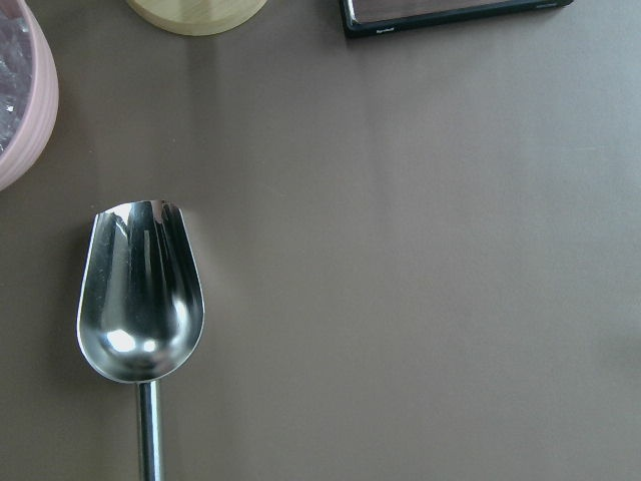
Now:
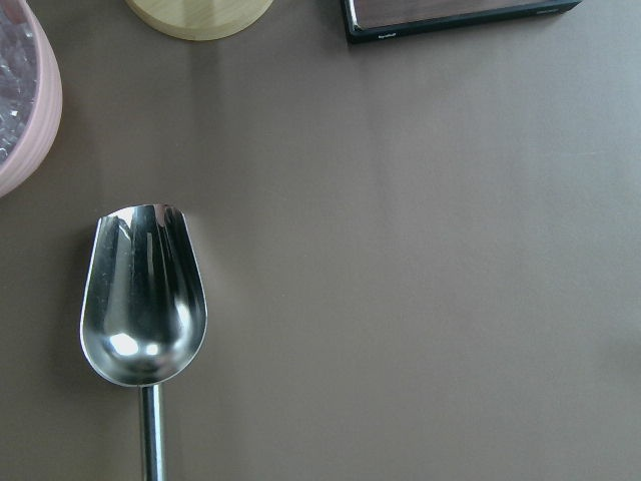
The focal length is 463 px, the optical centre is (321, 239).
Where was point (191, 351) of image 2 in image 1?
[189, 347]
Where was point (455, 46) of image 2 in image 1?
[453, 41]
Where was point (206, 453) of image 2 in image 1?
[204, 450]
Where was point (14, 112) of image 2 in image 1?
[10, 108]
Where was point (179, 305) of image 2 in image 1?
[177, 302]
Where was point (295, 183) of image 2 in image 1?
[293, 179]
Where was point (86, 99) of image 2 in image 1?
[83, 95]
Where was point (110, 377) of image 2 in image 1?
[107, 373]
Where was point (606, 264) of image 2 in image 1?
[606, 259]
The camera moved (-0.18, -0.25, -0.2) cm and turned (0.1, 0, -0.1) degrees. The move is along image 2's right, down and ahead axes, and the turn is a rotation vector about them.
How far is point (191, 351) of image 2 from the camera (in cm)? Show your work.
Match in image 1: (189, 347)
Lens distortion: small
With the camera's turn undone = (189, 347) rotated by (-0.1, 0, 0.1) degrees = (189, 348)
Shift in y = 348 − 351 = -3 px, too small to triangulate
Estimated depth ≈ 36.4 cm
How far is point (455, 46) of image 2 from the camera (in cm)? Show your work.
Match in image 1: (453, 41)
Lens distortion: small
With the camera's turn undone = (453, 41) rotated by (-0.1, 0, 0.1) degrees = (453, 42)
Shift in y = 42 − 46 = -4 px, too small to triangulate
Estimated depth ≈ 41.2 cm
